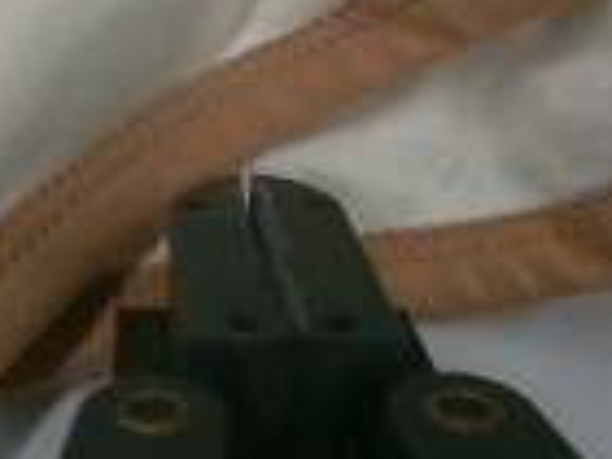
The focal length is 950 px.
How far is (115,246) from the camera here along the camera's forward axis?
94 millimetres

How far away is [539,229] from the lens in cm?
11.7

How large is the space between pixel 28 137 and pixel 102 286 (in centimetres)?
2.4

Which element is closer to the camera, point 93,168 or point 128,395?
point 128,395

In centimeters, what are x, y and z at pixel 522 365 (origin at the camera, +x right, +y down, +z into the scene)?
(2.4, 1.5, 11.4)

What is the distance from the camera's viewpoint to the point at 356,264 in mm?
88

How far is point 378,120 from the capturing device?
0.112 meters

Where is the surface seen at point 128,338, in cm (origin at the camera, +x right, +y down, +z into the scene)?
(-1.7, 1.0, 8.7)

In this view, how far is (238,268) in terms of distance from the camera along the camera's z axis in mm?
86

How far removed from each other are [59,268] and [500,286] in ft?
0.169

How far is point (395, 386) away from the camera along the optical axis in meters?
0.076

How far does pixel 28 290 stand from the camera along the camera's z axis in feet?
0.334

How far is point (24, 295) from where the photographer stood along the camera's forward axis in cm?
10.2

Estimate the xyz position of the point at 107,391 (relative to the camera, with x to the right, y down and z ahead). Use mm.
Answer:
(-16, 13, 73)

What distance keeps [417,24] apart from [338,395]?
0.179 feet

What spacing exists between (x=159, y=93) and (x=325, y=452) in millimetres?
51

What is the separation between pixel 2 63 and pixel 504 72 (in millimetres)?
61

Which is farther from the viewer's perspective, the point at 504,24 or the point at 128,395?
the point at 504,24

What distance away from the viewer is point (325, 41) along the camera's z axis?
4.66 inches
